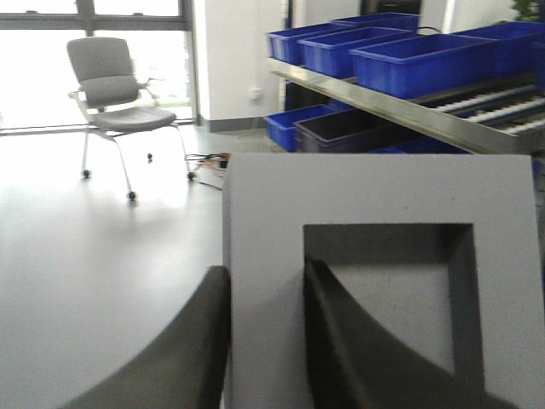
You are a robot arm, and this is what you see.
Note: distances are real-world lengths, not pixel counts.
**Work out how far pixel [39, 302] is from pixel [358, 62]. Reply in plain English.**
approx 5.4 feet

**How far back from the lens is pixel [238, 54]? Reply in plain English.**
That's 12.0 feet.

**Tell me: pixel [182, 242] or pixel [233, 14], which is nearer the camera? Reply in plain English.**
Pixel [182, 242], by the look of it.

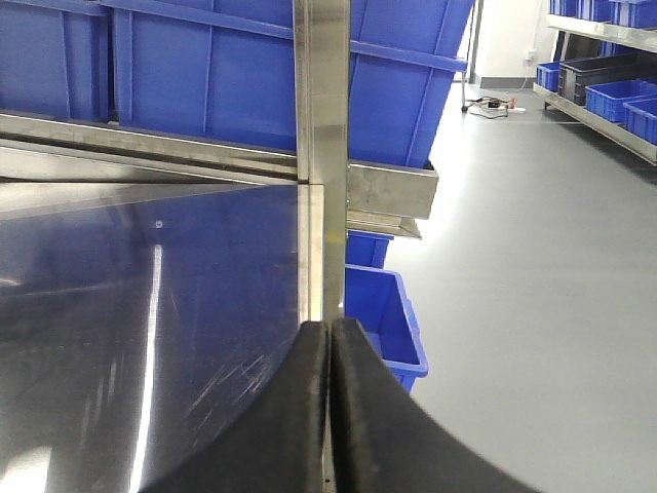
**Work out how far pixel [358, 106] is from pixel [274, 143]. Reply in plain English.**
approx 0.4 feet

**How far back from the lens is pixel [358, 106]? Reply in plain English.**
That's 2.3 feet.

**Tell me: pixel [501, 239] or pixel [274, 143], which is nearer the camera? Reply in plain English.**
Pixel [274, 143], by the look of it.

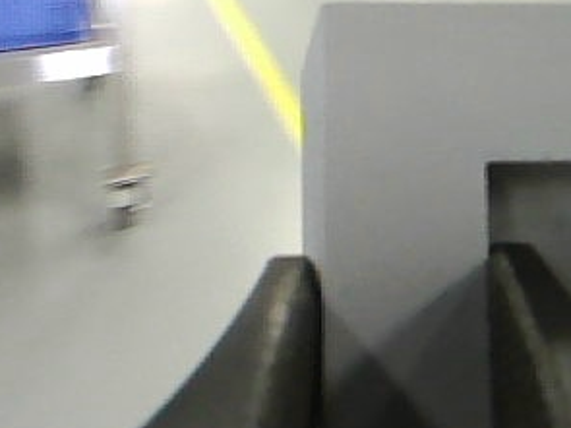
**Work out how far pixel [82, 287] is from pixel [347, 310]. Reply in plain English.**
approx 6.0 feet

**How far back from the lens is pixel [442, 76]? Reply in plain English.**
That's 0.4 feet.

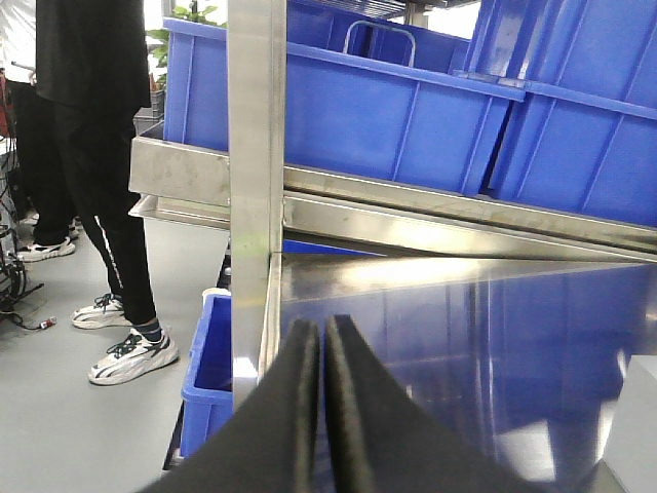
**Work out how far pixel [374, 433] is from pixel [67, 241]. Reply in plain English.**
approx 8.8 feet

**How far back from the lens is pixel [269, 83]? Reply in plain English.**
That's 1.9 feet.

